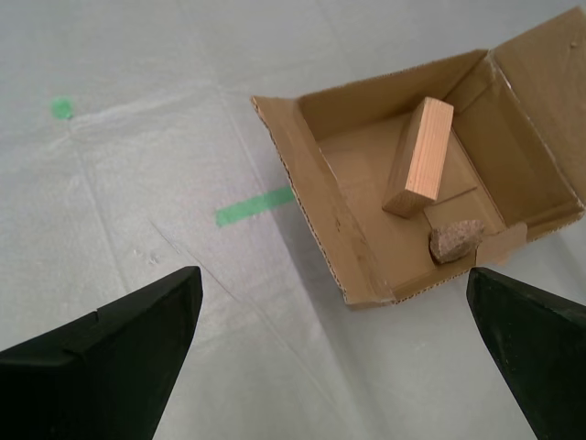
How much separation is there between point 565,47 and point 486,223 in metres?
0.202

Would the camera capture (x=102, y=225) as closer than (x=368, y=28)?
Yes

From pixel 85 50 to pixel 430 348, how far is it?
1.751ft

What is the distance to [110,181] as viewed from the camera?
38.5cm

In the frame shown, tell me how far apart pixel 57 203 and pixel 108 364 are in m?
0.378

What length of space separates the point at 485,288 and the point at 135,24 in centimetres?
51.8

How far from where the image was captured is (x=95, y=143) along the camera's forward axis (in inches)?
15.58

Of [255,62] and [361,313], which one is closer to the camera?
[361,313]

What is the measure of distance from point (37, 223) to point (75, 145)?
0.307 feet

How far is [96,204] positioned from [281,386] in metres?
0.268

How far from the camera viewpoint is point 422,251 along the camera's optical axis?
1.386 ft

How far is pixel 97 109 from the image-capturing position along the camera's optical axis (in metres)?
0.410

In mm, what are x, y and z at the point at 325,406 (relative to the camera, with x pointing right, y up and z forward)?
(25, -184, 358)

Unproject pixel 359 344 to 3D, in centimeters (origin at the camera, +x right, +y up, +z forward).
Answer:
(6.3, -12.9, 38.3)

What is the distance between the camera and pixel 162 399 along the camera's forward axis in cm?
8.3

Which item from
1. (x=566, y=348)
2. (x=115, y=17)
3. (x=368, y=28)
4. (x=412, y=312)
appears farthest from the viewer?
(x=368, y=28)

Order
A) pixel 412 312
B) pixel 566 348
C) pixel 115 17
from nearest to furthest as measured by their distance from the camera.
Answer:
pixel 566 348
pixel 412 312
pixel 115 17

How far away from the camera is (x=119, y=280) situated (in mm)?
355

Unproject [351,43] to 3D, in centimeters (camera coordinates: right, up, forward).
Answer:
(7.1, 25.3, 50.1)

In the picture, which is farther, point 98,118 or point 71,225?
point 98,118

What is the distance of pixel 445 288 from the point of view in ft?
1.371

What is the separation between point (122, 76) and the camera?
42.8cm

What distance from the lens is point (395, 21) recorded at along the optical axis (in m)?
0.525
